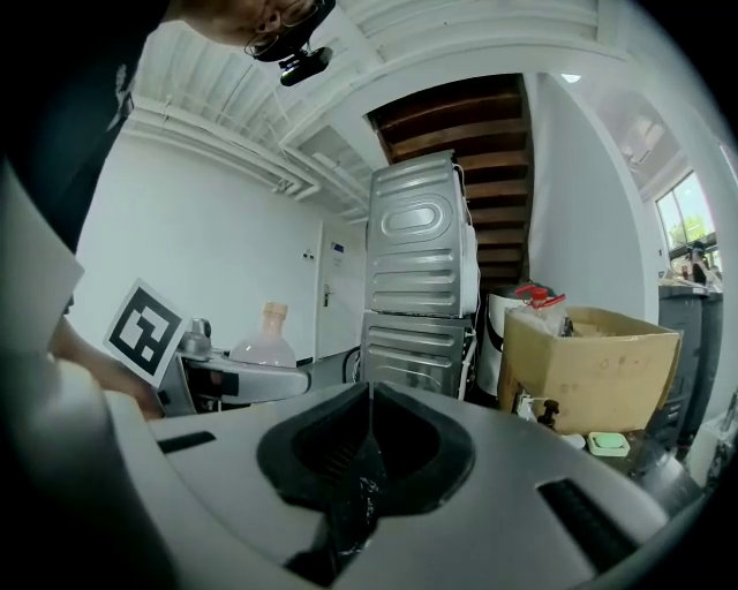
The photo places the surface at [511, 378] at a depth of 0.508 m.
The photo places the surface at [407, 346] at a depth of 0.772 m.
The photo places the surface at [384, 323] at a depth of 0.840 m.
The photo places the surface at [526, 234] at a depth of 1.412 m.
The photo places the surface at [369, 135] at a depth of 1.192 m.
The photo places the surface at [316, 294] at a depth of 2.348 m.
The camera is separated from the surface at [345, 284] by 2.813 m.
